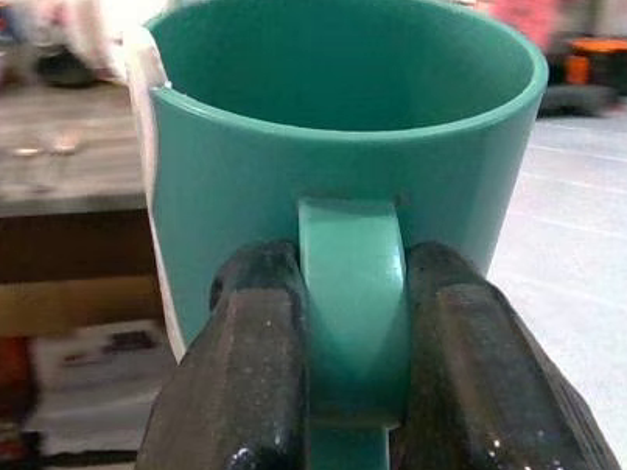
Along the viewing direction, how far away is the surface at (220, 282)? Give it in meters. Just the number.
0.084
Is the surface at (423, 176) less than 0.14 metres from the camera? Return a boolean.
true
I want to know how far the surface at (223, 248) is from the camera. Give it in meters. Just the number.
0.105
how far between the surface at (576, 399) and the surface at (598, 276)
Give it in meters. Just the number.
0.366
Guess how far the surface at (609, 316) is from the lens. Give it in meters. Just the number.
0.351
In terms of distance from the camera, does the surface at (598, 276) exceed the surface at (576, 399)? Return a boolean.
true
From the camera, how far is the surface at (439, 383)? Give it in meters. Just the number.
0.066
